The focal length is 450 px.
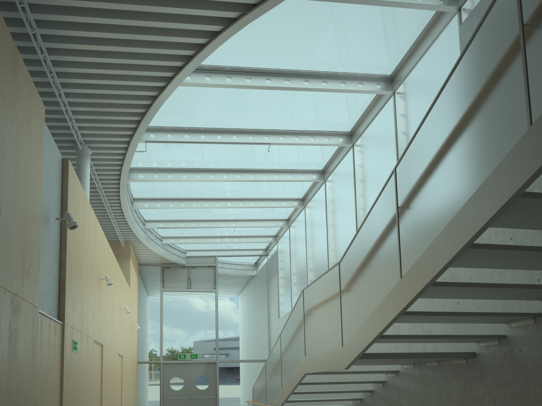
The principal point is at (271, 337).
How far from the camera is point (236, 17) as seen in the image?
5.02m

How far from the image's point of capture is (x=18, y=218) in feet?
12.4

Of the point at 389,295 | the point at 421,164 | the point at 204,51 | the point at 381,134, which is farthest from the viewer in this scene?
the point at 381,134

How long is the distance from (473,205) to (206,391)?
1415 cm

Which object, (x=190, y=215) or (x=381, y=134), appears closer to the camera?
(x=381, y=134)

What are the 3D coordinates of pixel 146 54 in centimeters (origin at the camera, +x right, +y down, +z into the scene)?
(-154, -351, 557)

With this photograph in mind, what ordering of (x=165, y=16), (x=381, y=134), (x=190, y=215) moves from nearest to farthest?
(x=165, y=16)
(x=381, y=134)
(x=190, y=215)

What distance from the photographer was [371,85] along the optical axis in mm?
7153

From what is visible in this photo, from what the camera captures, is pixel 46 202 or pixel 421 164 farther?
pixel 46 202

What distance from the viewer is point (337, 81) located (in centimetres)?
704

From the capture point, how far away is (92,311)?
719cm

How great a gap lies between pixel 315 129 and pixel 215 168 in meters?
2.48

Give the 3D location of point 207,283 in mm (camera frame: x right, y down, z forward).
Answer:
(-2364, -2017, 16666)

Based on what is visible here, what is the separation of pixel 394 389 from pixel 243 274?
10.7 m

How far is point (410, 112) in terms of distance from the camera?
22.0ft

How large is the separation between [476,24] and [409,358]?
155 inches

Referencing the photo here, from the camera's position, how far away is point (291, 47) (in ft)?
20.6

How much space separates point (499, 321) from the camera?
453 centimetres

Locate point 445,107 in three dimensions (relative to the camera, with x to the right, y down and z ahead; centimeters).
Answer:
(123, -162, 317)

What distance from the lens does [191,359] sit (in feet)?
53.0

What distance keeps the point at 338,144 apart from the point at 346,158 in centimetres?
51

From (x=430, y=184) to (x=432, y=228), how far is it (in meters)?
0.33

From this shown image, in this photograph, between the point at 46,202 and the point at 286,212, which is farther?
the point at 286,212
